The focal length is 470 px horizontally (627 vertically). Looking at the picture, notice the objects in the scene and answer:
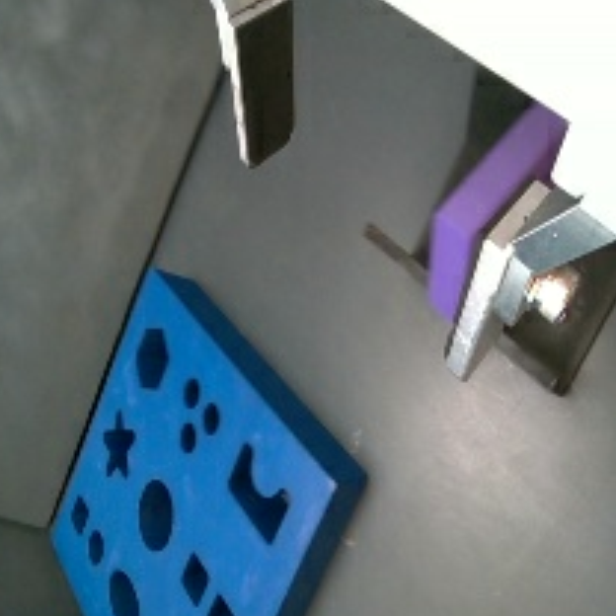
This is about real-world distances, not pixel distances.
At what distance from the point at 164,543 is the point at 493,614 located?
26.0 centimetres

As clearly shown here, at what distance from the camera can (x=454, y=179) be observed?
0.315 m

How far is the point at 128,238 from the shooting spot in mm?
477

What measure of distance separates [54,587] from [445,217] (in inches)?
19.95

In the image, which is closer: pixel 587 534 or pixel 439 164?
pixel 587 534

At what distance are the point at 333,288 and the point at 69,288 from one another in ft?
0.936

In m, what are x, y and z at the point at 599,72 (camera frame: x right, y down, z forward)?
(0.040, -0.024, 0.061)

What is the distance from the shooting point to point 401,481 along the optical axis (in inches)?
12.52

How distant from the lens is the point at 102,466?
0.420 meters

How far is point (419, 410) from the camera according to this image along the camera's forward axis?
31.7 centimetres

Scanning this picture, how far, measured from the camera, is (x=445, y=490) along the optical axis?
0.987 feet

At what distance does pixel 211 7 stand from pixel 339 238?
217mm

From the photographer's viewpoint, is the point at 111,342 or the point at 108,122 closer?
the point at 108,122

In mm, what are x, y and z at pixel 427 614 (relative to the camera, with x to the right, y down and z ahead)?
(79, 152, 298)

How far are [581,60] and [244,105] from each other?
0.085 metres

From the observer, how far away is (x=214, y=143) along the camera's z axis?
0.459m

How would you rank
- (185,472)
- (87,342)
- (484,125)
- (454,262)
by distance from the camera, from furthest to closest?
(87,342), (185,472), (484,125), (454,262)

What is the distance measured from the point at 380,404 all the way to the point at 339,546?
8.6cm

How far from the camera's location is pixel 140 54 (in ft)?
1.444

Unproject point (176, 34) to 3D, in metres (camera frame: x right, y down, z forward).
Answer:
(-0.123, -0.192, 0.441)

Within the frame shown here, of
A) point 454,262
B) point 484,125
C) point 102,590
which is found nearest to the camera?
point 454,262

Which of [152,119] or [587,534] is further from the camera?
[152,119]

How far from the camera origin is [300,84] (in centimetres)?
40.8
